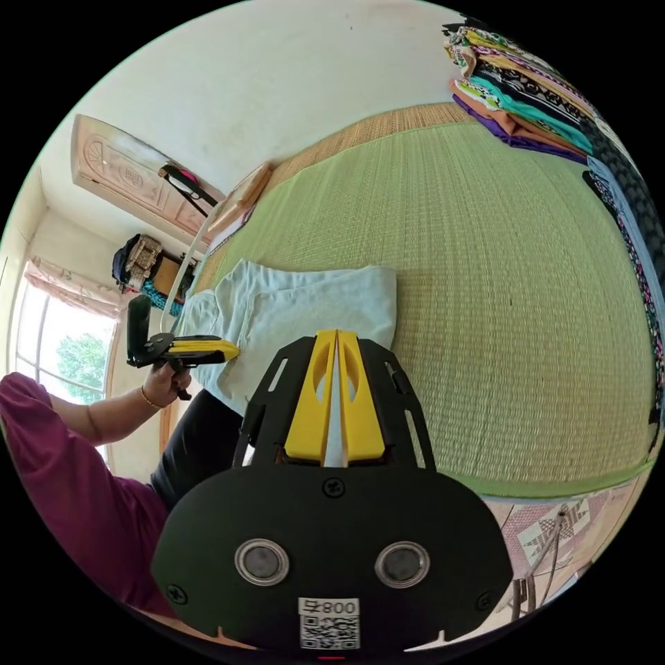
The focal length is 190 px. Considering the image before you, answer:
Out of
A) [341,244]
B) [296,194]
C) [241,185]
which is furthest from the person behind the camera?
[241,185]

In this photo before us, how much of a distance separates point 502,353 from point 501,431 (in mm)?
85

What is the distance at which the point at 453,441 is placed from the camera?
17.1 centimetres

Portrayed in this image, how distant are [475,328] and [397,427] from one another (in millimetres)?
191

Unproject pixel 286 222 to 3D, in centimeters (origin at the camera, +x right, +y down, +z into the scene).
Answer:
(-14.2, -33.5, 48.5)

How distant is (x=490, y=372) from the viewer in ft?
0.561

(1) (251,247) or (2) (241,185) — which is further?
(2) (241,185)

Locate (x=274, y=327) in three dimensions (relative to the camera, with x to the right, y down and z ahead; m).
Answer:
(-0.119, -0.025, 0.364)

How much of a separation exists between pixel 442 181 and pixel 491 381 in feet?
1.166

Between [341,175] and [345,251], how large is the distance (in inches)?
11.91

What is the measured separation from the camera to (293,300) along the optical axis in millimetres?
357

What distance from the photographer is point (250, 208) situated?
2.330 ft

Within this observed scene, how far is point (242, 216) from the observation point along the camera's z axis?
2.337 feet

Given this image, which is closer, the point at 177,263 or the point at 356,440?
the point at 356,440

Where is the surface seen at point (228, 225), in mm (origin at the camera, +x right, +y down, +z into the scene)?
(-539, -574, 793)

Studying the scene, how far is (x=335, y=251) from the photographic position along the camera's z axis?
1.120ft

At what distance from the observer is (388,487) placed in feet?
0.146

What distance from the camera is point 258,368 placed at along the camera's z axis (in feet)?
1.161

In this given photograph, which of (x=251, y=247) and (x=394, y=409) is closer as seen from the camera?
(x=394, y=409)

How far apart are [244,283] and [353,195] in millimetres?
346

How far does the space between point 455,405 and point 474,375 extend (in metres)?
0.039

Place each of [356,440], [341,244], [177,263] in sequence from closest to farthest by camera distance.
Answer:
[356,440] < [341,244] < [177,263]

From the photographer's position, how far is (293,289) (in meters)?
0.362
